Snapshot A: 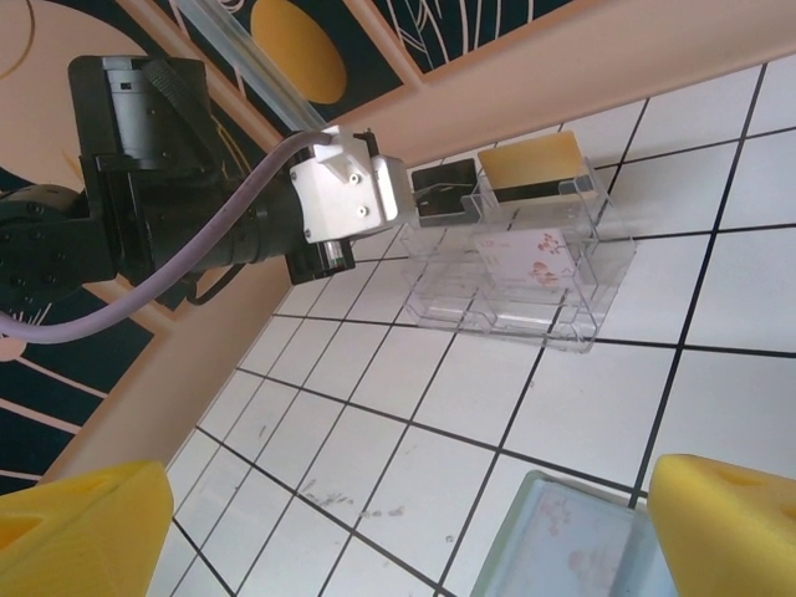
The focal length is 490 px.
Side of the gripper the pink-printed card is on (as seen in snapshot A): right
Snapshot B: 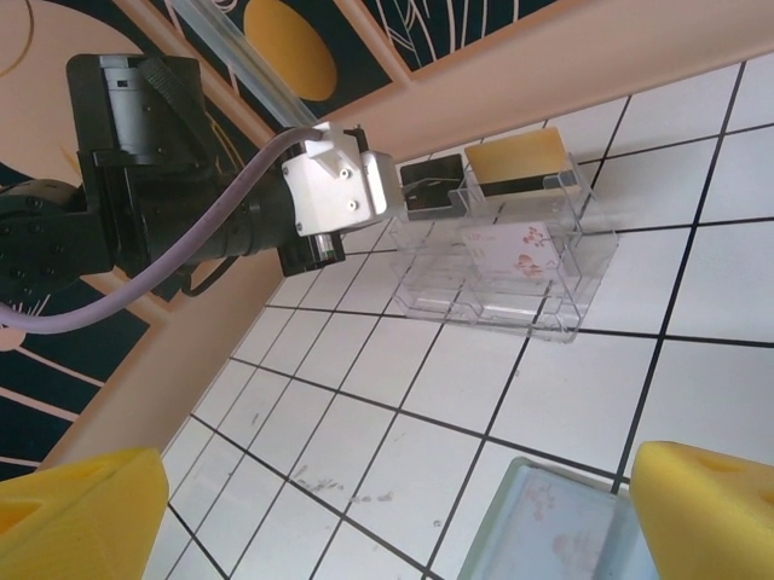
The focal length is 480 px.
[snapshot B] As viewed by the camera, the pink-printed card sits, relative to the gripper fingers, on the right.
